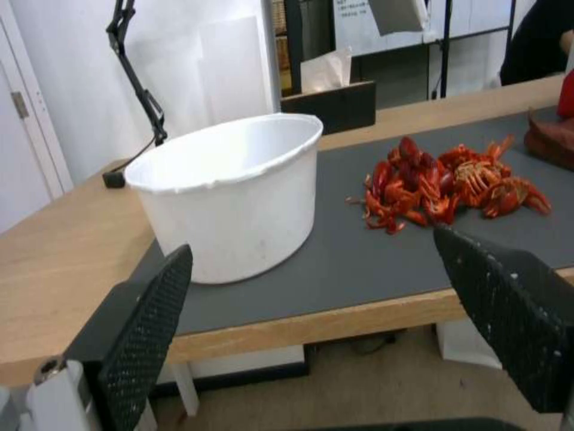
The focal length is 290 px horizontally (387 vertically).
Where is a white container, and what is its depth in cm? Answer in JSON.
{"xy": [226, 189], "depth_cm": 24.5}
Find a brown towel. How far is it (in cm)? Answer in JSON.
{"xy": [549, 141], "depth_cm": 41.2}
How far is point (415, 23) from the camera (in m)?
0.929
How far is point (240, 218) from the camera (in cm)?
26.1
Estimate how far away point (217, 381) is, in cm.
106.8
